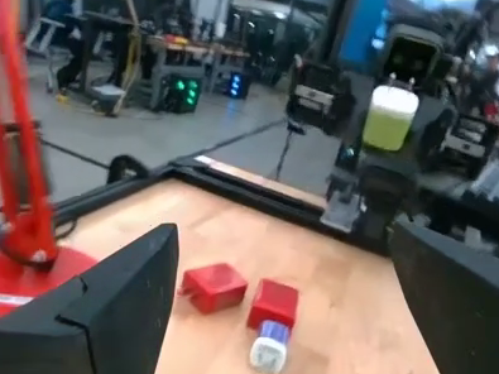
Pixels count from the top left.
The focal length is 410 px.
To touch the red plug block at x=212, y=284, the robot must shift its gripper 4.5 centimetres to the left, 20.2 centimetres down and 25.3 centimetres forward.
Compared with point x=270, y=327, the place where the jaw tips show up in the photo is higher.
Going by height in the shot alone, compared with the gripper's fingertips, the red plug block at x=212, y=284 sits lower.
